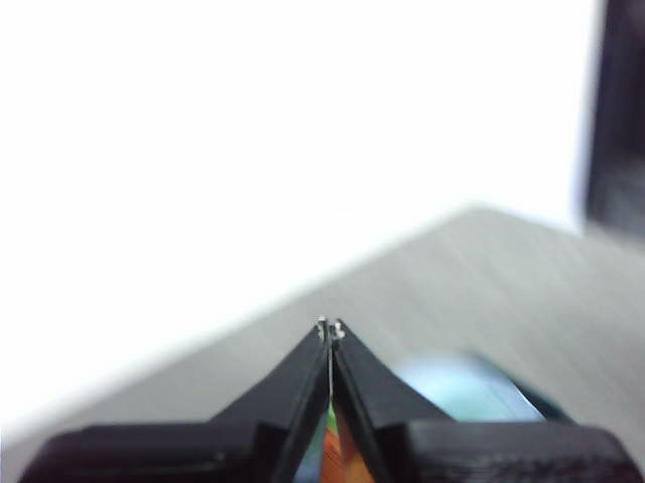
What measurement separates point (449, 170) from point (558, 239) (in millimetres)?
256

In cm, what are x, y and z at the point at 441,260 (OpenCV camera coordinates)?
(22.1, 3.6, 90.4)

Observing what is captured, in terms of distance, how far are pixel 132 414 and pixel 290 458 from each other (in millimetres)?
675

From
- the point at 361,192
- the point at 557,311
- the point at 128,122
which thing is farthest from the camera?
the point at 361,192

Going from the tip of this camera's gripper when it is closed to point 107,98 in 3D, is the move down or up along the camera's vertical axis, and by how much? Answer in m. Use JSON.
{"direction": "up", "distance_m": 0.205}

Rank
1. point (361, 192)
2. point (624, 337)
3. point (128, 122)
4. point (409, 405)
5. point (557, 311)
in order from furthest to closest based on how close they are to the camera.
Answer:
point (361, 192)
point (557, 311)
point (624, 337)
point (128, 122)
point (409, 405)

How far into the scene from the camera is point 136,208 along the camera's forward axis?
64.4 centimetres

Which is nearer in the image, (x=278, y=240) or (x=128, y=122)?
(x=128, y=122)

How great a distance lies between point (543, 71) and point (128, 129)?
0.773 m

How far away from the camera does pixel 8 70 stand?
0.503m

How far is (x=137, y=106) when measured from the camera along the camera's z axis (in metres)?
0.593

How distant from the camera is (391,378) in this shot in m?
0.094

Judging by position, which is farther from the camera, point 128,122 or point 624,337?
point 624,337

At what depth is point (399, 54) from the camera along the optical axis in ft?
2.587

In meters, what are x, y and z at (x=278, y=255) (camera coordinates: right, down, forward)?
(-0.094, 0.024, 0.837)

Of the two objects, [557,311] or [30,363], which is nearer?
[30,363]

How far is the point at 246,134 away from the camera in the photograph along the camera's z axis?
700 mm

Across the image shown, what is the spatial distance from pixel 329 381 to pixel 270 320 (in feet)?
2.299

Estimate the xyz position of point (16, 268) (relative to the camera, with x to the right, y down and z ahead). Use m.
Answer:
(-0.393, 0.033, 0.577)

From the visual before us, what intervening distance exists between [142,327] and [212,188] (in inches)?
9.55

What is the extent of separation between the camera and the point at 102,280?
2.132ft

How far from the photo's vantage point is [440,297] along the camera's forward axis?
2.648ft

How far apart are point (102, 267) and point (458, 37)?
2.346ft

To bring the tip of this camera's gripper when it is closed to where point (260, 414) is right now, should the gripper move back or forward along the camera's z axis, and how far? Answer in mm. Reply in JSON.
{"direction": "back", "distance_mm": 52}

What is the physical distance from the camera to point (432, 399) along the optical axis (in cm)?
62.2

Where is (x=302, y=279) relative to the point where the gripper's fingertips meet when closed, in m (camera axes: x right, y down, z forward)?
(-0.052, 0.046, 0.754)

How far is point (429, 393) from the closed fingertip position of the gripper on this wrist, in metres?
0.548
